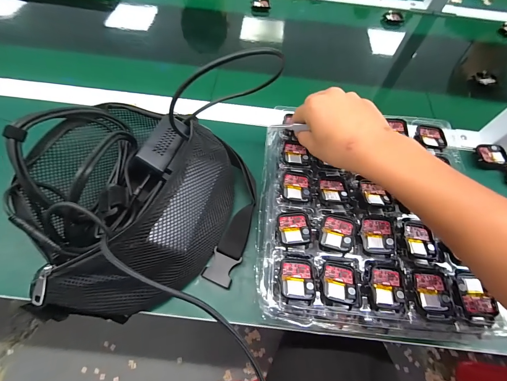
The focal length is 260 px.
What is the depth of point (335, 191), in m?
0.322
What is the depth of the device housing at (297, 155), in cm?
35.6
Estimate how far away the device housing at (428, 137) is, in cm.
38.0
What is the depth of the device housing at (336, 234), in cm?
29.8
